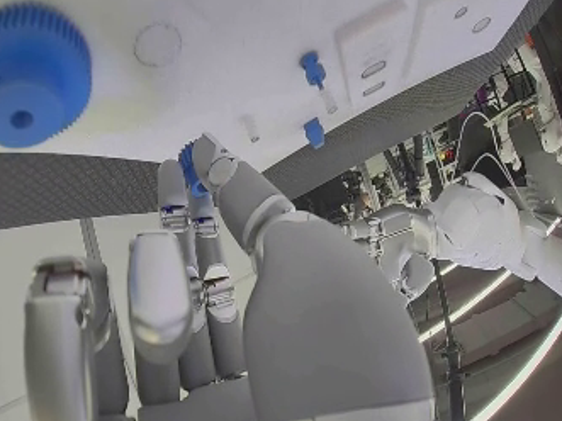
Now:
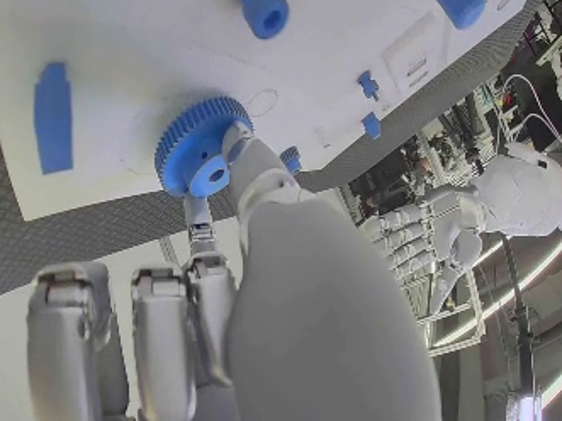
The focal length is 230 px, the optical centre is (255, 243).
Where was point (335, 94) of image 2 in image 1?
[270, 70]
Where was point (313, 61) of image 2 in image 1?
[238, 2]
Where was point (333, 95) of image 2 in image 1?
[267, 72]
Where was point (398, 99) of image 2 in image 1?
[347, 109]
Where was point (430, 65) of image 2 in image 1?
[389, 74]
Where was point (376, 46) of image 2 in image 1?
[328, 16]
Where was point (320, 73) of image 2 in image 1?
[248, 27]
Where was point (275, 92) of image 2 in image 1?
[182, 35]
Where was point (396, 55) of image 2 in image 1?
[352, 37]
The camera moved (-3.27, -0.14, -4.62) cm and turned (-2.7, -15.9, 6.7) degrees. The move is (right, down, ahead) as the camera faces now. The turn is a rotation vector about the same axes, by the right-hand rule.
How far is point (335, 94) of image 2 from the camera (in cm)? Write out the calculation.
In image 1: (270, 70)
Lens distortion: too large to triangulate
Depth by eye ≈ 17.8 cm
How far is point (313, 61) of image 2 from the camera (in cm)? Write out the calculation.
In image 1: (238, 2)
Lens distortion: too large to triangulate
Depth by eye ≈ 12.8 cm
